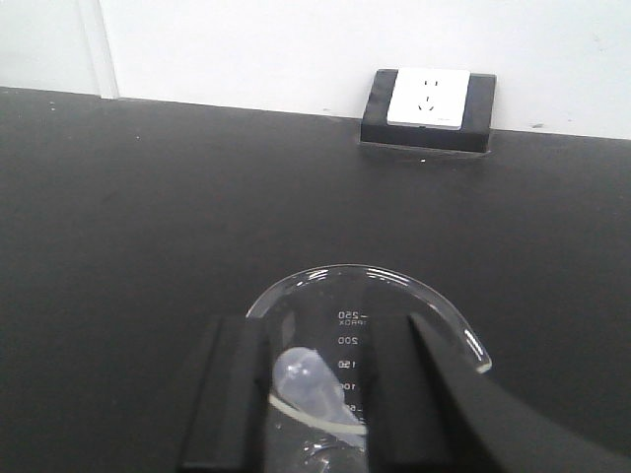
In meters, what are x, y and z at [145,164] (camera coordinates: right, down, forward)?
(-0.193, -0.068, 0.557)

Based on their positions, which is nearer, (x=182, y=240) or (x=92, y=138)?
(x=182, y=240)

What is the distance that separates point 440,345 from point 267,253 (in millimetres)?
309

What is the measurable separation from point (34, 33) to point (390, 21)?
22.57 inches

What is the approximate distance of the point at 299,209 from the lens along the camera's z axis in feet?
1.503

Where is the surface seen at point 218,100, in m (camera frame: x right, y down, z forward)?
(-0.146, -0.187, 0.738)

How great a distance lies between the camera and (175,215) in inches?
17.85

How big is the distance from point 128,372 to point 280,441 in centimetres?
16.3

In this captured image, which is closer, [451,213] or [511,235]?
[511,235]

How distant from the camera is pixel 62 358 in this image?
30.1cm

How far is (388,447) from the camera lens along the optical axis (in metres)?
0.074

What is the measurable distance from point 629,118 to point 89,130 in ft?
2.213

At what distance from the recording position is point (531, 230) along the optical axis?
41.5 cm

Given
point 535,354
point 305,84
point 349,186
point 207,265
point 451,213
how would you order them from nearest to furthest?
point 535,354, point 207,265, point 451,213, point 349,186, point 305,84

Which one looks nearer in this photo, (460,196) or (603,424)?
(603,424)

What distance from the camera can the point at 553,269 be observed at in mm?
366

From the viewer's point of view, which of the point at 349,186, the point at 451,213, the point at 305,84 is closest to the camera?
the point at 451,213

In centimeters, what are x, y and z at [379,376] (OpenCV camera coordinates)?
(1.1, 2.8, 8.7)

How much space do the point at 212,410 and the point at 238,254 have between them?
322 mm

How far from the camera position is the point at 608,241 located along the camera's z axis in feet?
1.300

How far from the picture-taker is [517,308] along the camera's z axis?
0.328m

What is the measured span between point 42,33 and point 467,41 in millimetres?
649

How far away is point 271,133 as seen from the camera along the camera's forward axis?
63.4cm
